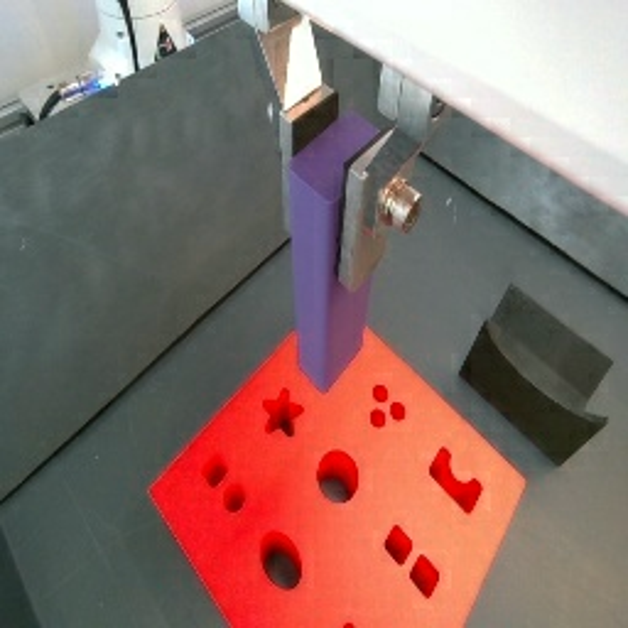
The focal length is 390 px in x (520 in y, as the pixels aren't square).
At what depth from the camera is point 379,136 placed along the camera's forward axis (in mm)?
134

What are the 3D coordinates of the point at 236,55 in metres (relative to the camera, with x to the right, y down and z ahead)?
(-0.082, -0.230, 0.447)

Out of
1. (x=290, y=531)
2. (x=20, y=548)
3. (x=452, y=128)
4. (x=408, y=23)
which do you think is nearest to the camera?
(x=408, y=23)

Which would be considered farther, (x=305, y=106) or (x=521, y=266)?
(x=521, y=266)

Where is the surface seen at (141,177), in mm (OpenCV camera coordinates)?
(-171, -107, 394)

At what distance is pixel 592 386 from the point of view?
0.412 metres

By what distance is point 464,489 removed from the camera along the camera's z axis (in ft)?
1.092

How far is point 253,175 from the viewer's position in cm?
48.0

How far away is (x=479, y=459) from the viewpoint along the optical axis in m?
0.337

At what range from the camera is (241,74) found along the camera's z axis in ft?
1.492

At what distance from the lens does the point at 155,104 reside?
395mm

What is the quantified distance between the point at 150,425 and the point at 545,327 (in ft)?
1.444

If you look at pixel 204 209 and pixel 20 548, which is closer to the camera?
pixel 20 548

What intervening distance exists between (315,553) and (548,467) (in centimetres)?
25.8

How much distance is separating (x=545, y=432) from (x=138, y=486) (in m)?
0.402

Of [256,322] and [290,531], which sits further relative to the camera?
[256,322]

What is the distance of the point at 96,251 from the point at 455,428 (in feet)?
1.198

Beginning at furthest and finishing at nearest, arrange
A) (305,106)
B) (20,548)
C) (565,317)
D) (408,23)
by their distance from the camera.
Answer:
1. (565,317)
2. (20,548)
3. (305,106)
4. (408,23)

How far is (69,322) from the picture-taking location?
1.204 feet

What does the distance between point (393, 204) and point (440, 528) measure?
0.262 meters

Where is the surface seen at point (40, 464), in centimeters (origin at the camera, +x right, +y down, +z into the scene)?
(-25.8, 10.8, 36.8)

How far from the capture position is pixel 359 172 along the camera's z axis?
115 mm

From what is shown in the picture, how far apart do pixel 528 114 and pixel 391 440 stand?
0.985 ft
